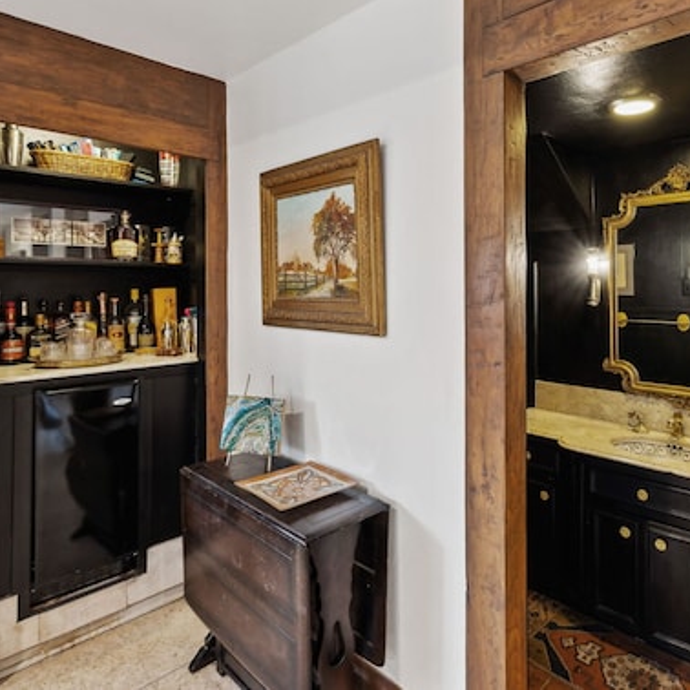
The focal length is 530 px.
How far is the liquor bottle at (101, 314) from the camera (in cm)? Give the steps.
Edges: (101, 291), (102, 336)
Real size ≈ 23.2 cm
Apparent size = sqrt((102 - 101)^2 + (336 - 291)^2) = 45 px
Distance = focal length * real size / apparent size = 530 * 23.2 / 45 = 273.2 cm
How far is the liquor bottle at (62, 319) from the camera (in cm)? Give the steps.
Edges: (61, 299), (61, 340)
Real size ≈ 20.3 cm
Apparent size = 340 - 299 = 41 px
Distance = focal length * real size / apparent size = 530 * 20.3 / 41 = 262.4 cm
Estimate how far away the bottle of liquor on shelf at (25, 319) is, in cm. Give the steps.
Edges: (26, 296), (28, 343)
Real size ≈ 22.6 cm
Apparent size = sqrt((28 - 26)^2 + (343 - 296)^2) = 47 px
Distance = focal length * real size / apparent size = 530 * 22.6 / 47 = 254.9 cm
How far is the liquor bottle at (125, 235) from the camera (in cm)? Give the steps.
Edges: (124, 210), (124, 261)
Real size ≈ 25.8 cm
Apparent size = 261 - 210 = 51 px
Distance = focal length * real size / apparent size = 530 * 25.8 / 51 = 268.1 cm
